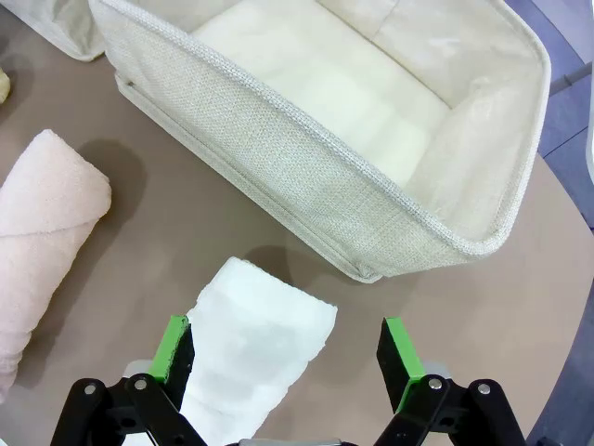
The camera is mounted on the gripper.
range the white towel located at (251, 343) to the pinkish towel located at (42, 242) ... 14.0 cm
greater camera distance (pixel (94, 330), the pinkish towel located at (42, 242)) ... pixel (94, 330)
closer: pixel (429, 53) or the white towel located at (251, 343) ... the white towel located at (251, 343)
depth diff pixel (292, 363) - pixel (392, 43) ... -9.8 cm
